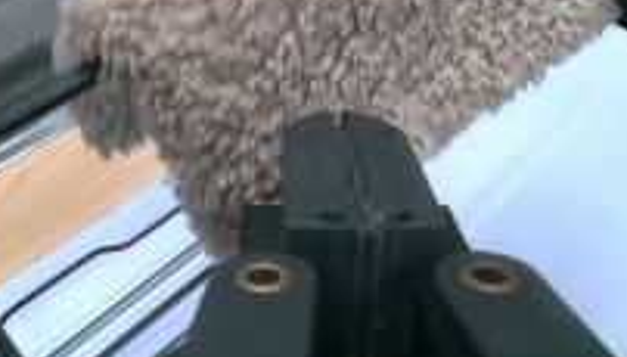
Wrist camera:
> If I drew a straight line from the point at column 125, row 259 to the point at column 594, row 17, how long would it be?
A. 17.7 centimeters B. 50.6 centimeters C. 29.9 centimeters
C. 29.9 centimeters
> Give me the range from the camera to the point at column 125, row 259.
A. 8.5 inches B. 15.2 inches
B. 15.2 inches
